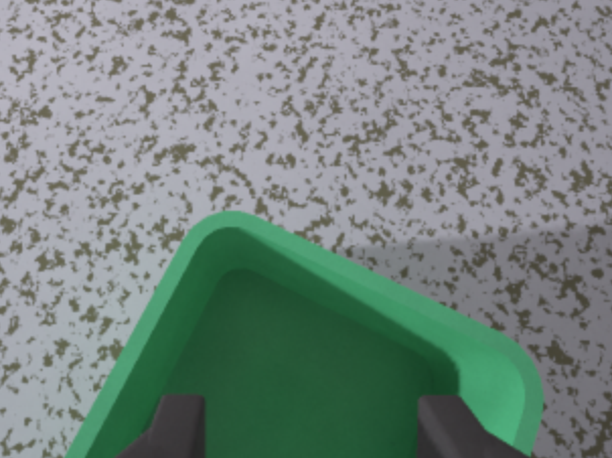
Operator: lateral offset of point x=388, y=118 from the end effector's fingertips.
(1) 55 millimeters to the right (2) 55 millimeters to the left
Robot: 1
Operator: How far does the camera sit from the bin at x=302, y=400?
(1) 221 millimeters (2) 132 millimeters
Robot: 1
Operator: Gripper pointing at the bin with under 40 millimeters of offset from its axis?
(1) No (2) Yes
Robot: 1
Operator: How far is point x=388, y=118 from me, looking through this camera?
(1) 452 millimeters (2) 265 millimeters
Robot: 2
